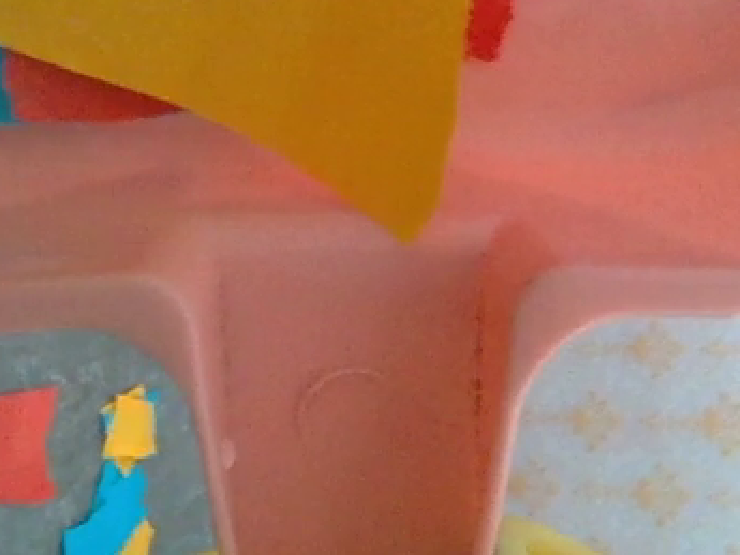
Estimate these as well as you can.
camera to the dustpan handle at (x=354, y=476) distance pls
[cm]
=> 6.9 cm
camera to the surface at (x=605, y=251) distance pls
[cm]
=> 6.3 cm
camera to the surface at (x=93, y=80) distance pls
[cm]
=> 8.2 cm
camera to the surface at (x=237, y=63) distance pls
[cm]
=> 8.0 cm
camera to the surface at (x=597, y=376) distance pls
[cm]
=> 85.1 cm
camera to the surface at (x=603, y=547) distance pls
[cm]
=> 81.0 cm
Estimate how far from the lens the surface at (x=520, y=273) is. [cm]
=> 6.1 cm
